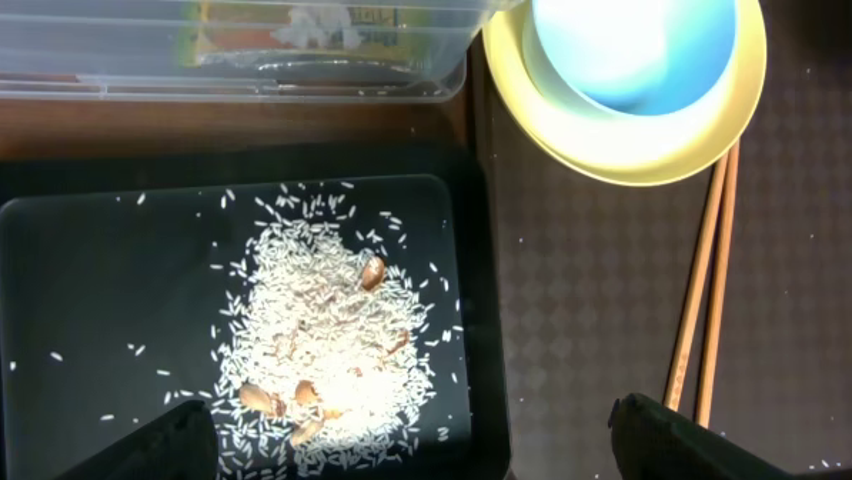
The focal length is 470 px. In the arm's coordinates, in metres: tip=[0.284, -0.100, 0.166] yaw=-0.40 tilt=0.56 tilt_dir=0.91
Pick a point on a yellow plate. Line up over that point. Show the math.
Yellow plate: at (617, 149)
Going straight down, the gripper lands at: (359, 340)
Gap right in the picture: about 0.159 m
Gap up in the picture: about 0.119 m
Picture right, in the arm's axes = (cos(yaw), sin(yaw)) = (cos(-0.40), sin(-0.40)) = (0.921, -0.389)
Picture up, in the arm's axes = (-sin(yaw), cos(yaw)) = (0.389, 0.921)
Move = gap right * picture right + gap up * picture up = 0.159 * (0.921, -0.389) + 0.119 * (0.389, 0.921) = (0.193, 0.048) m
Target = tip + move = (0.284, -0.100) + (0.193, 0.048) = (0.477, -0.052) m
Length of the move = sqrt(0.193^2 + 0.048^2) = 0.199 m
Already lined up (within 0.02 m)? 0.199 >= 0.02, so no
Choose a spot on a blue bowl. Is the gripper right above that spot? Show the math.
Blue bowl: at (640, 52)
Going straight down, the gripper lands at: (359, 340)
Gap right in the picture: about 0.177 m
Gap up in the picture: about 0.185 m
Picture right, in the arm's axes = (cos(yaw), sin(yaw)) = (cos(-0.40), sin(-0.40)) = (0.921, -0.389)
Picture up, in the arm's axes = (-sin(yaw), cos(yaw)) = (0.389, 0.921)
Move = gap right * picture right + gap up * picture up = 0.177 * (0.921, -0.389) + 0.185 * (0.389, 0.921) = (0.235, 0.102) m
Target = tip + move = (0.284, -0.100) + (0.235, 0.102) = (0.519, 0.002) m
Length of the move = sqrt(0.235^2 + 0.102^2) = 0.256 m
Lined up (within 0.02 m)? 0.256 >= 0.02, so no
